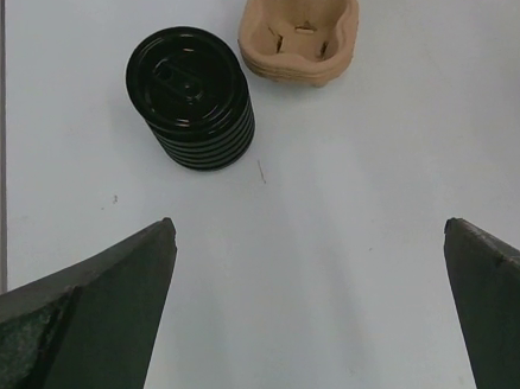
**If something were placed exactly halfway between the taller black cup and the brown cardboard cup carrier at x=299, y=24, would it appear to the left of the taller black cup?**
no

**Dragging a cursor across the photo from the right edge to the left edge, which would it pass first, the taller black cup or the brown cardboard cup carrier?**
the brown cardboard cup carrier

